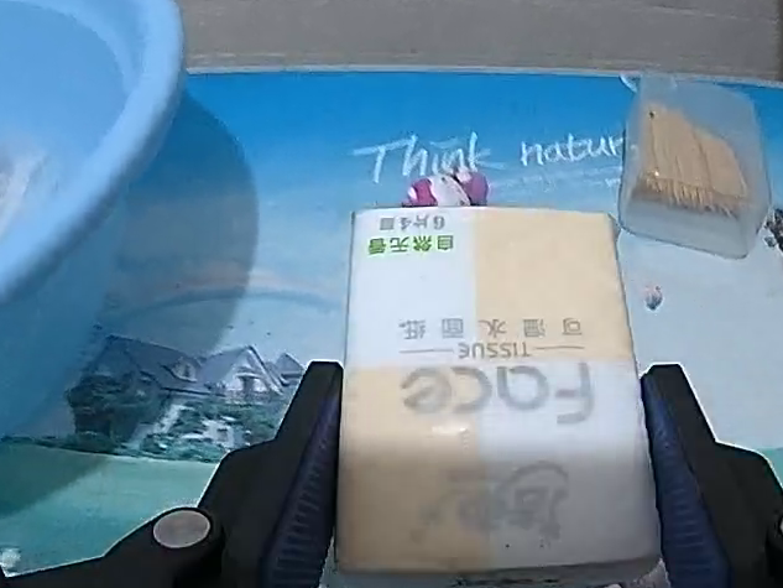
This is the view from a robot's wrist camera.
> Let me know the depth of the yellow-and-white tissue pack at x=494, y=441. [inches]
Maybe 4.1 in.
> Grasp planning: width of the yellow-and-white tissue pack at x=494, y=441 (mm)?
45 mm wide.
